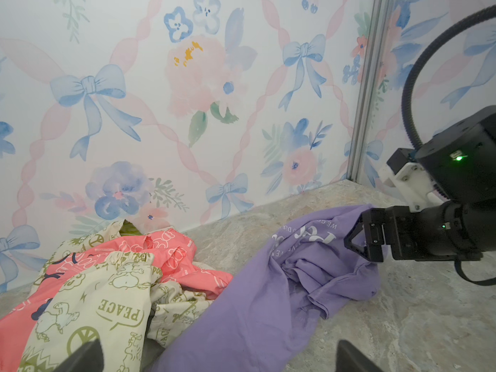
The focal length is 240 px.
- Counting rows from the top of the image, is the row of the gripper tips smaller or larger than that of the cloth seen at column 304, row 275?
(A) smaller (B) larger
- B
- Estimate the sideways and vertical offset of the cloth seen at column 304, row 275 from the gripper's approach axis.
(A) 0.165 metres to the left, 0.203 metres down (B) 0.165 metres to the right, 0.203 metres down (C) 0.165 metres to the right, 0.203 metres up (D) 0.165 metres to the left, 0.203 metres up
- B
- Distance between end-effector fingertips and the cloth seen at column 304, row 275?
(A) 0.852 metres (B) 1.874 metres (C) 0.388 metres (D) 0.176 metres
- C
